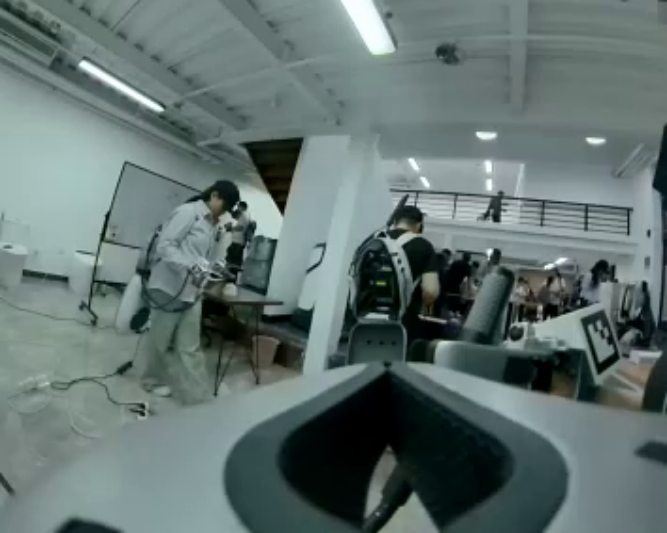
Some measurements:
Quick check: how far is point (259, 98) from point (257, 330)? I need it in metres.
Around 2.53 metres, point to point.
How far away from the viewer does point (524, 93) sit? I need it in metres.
Estimated at 1.61 metres.
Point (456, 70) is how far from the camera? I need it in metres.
About 1.75 metres from the camera.
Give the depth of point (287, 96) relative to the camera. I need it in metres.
The camera is 2.76 metres from point (287, 96).
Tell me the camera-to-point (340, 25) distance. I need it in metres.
Maybe 1.60 metres.
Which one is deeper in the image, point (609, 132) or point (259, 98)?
The farther one is point (259, 98).
